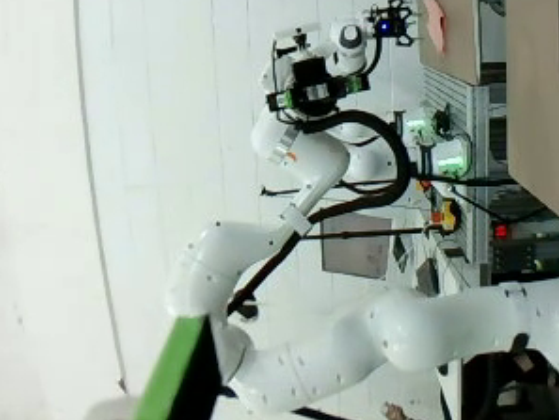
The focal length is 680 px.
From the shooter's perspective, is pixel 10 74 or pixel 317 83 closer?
pixel 317 83

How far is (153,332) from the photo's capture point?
3.835m

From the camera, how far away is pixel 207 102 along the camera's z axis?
354.6 centimetres

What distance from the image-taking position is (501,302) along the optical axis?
1026 millimetres

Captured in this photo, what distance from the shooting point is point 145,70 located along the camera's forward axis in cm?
347.6

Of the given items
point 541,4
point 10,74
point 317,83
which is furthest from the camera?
point 10,74

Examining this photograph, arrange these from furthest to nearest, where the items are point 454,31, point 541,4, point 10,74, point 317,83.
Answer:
point 10,74 > point 454,31 > point 317,83 > point 541,4

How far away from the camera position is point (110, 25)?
3.398 metres

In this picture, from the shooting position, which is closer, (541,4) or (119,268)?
(541,4)

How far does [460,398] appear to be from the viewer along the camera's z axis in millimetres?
2341

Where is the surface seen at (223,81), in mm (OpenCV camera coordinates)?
(-305, -663, 3524)

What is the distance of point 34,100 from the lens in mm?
3457

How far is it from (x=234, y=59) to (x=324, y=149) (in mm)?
2533

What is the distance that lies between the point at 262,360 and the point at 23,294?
119.59 inches

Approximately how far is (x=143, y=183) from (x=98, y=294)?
693 millimetres

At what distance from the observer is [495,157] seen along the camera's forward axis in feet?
6.754

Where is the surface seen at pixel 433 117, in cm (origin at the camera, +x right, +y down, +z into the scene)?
(58.8, -35.1, 253.4)

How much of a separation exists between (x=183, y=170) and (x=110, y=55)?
72.1 centimetres

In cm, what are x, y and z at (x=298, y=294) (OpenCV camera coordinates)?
(10.0, 48.2, 384.9)

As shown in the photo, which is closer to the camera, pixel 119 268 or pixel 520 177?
pixel 520 177

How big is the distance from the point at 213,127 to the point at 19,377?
6.278 ft

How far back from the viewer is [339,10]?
11.447ft

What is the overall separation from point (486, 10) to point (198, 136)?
6.299 ft
